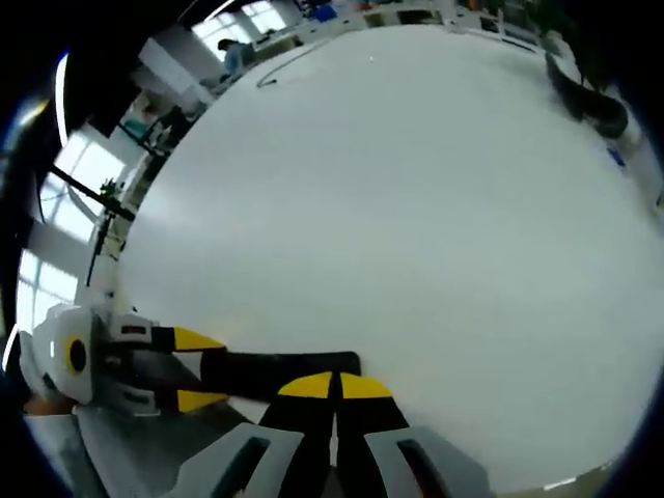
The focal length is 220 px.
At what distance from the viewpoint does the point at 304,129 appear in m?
0.252

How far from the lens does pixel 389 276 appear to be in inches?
5.79

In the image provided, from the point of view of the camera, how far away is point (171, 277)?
10.18 inches

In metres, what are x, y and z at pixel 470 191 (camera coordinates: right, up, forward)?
(0.109, 0.061, 0.143)

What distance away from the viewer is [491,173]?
0.457 ft

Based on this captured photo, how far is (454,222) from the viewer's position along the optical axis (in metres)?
0.141

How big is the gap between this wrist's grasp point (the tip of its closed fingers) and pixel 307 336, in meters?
0.041

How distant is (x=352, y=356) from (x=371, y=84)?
1.177 ft

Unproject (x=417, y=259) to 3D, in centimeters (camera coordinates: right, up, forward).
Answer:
(5.7, 0.5, 14.3)

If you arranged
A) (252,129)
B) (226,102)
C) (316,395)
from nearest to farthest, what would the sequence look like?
(316,395)
(252,129)
(226,102)

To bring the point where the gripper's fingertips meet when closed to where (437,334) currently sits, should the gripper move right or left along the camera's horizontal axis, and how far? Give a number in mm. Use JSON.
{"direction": "right", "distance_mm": 53}

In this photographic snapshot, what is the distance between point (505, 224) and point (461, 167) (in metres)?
0.064

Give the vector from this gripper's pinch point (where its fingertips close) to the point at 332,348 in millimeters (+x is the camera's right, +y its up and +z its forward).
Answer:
(-12, 0, 17)

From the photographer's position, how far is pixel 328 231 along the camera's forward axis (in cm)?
17.8

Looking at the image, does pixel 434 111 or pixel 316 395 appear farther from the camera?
pixel 434 111

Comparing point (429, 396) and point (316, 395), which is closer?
point (316, 395)

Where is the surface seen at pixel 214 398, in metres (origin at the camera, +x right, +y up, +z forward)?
(-0.102, -0.112, 0.143)

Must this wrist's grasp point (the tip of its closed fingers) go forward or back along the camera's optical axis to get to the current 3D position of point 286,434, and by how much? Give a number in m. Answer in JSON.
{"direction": "back", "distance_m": 0.075}

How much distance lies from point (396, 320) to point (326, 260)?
7.0 centimetres

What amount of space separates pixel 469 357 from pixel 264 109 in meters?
0.498

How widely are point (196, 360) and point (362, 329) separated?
18.2cm

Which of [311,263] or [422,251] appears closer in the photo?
[422,251]

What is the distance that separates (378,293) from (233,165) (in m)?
0.294

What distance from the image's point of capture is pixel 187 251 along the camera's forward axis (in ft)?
0.851

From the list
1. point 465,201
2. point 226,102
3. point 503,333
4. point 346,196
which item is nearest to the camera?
point 503,333

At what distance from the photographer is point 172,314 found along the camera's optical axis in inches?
9.06

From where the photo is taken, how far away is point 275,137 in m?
0.272
